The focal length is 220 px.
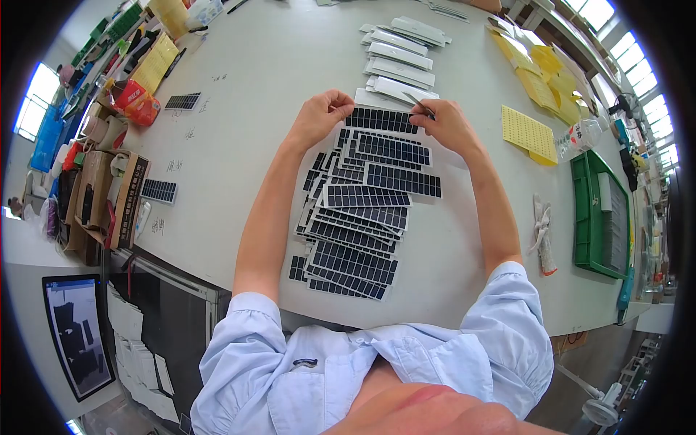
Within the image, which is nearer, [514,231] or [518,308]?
[518,308]

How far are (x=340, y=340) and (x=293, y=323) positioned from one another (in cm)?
17.0

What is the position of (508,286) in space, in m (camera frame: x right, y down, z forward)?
(0.217, 0.083, 0.228)

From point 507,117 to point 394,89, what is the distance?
29.5 cm

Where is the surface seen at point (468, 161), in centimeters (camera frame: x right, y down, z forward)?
(18.1, -9.0, 28.0)

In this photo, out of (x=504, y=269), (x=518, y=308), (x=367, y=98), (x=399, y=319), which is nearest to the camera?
(x=518, y=308)

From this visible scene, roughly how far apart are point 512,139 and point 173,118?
0.804 metres

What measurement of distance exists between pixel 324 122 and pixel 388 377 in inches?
13.38

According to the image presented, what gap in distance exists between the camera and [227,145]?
391 mm

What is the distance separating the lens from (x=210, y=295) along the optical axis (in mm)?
398

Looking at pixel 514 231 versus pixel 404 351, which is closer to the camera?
pixel 404 351

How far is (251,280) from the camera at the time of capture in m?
0.280

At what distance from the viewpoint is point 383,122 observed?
37.7cm

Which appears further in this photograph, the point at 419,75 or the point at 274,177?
the point at 419,75

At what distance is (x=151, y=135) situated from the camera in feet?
1.234

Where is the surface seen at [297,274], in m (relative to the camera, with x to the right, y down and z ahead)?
(-0.076, 0.083, 0.356)

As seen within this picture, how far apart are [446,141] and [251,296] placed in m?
0.337

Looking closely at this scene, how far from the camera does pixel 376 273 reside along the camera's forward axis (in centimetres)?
33.8

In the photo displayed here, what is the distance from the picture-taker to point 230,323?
199 millimetres

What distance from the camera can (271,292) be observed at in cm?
29.8

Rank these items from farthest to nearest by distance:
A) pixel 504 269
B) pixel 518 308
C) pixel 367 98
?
pixel 367 98 > pixel 504 269 > pixel 518 308

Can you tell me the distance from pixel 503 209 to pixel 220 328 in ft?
1.335

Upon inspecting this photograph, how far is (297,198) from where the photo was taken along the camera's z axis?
1.206 ft
